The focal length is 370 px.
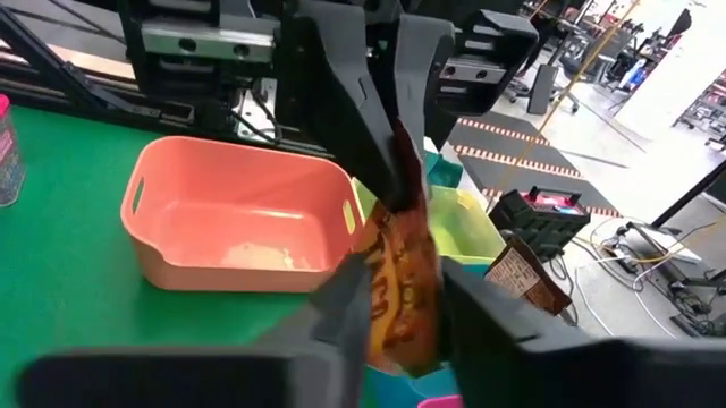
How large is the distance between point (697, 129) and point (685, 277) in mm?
3898

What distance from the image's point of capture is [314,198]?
44.5cm

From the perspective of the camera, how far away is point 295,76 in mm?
149

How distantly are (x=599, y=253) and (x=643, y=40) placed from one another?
161.28 inches

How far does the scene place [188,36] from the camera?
0.452 ft

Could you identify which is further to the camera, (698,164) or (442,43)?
(698,164)

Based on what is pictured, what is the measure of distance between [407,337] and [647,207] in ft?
13.43

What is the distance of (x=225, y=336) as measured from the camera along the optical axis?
12.47 inches

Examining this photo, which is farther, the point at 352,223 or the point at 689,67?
the point at 689,67

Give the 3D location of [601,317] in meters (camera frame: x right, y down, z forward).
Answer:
(1.258, 0.610, 1.990)

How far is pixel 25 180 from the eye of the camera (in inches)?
14.21

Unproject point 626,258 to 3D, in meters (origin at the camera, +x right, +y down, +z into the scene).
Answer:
(1.761, 0.367, 2.516)

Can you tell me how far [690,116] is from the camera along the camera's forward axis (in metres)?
5.08

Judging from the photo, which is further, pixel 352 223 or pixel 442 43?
pixel 352 223

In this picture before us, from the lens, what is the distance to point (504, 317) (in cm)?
6.7

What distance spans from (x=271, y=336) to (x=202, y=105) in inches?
19.67

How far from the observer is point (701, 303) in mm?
2399

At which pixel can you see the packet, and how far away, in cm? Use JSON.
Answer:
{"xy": [399, 282], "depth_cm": 11.4}
